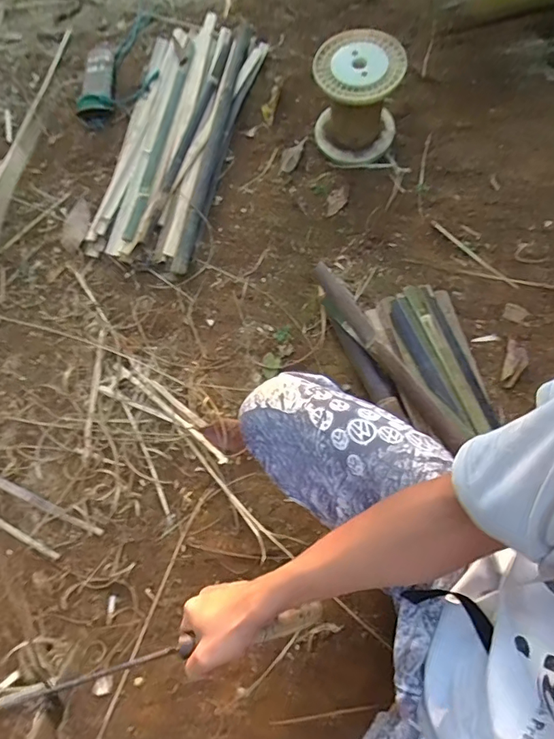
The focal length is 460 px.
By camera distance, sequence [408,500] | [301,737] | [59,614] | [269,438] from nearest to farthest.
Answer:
[408,500]
[269,438]
[301,737]
[59,614]

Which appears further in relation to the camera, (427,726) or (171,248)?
(171,248)

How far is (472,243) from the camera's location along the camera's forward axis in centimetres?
103.2

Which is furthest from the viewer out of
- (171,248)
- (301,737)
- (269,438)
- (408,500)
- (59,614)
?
(171,248)

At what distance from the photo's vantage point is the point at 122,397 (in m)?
0.945

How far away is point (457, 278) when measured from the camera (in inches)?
39.02

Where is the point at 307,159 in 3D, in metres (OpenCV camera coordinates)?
(0.081, -0.549, 1.199)

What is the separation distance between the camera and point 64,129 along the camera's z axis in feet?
4.188

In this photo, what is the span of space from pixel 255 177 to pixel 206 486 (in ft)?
2.635

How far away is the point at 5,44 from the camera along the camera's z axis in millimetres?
1506

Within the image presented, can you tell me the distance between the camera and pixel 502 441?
334mm

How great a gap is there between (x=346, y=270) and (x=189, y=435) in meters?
0.501

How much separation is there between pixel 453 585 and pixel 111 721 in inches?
23.29

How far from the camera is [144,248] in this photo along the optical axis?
1.079 meters

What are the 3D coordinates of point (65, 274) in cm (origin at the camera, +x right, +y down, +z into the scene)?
(-50.7, -22.8, 110.2)

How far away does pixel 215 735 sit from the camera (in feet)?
2.279

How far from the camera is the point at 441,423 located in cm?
82.0

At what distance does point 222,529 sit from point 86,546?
0.815 ft

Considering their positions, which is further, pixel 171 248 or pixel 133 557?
pixel 171 248

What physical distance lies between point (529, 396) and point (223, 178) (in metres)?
0.886

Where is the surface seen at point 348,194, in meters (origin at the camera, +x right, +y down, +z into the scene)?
(0.177, -0.433, 1.133)

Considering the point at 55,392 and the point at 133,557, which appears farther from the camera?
the point at 55,392

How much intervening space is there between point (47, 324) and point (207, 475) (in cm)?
53.0
